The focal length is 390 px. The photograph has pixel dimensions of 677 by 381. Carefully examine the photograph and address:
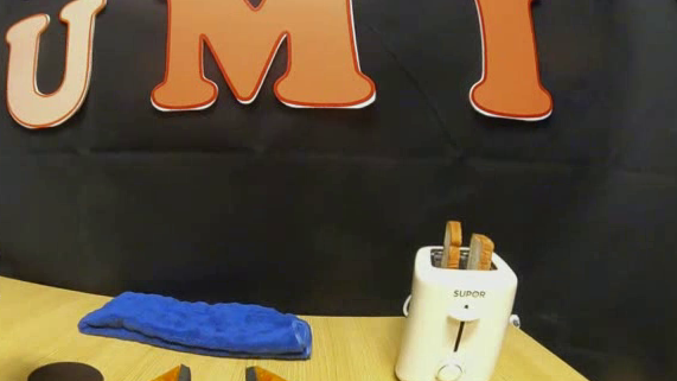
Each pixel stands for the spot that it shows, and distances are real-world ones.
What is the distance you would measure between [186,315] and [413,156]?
45.1 cm

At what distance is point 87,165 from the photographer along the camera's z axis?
0.60 m

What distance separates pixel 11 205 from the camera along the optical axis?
1.982 feet

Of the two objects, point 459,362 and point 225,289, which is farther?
point 225,289

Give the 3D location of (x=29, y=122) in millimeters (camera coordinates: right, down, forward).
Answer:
(-644, -180, 602)

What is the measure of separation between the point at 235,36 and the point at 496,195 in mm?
509

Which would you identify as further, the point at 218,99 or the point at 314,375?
the point at 218,99

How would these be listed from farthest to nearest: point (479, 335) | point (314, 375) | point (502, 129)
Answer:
point (502, 129), point (314, 375), point (479, 335)

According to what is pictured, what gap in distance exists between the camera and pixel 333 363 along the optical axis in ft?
1.56

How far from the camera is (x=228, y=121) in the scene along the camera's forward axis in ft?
1.94

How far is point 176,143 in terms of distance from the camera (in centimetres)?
59.9

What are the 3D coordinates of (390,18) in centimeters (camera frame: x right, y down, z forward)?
(10.3, -30.3, 54.8)

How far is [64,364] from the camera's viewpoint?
0.35 metres

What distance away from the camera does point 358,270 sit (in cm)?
61.8

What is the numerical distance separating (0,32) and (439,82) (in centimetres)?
103.4

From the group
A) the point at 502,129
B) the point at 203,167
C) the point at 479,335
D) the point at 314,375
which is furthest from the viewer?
the point at 203,167

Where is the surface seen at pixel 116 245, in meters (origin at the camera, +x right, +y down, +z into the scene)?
(-0.407, 0.117, 0.611)

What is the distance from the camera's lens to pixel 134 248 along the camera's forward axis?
614mm

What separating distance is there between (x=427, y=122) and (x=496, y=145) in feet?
0.38

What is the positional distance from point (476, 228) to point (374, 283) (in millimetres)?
197

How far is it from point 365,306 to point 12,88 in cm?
93.4

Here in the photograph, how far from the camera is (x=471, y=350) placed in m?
0.37
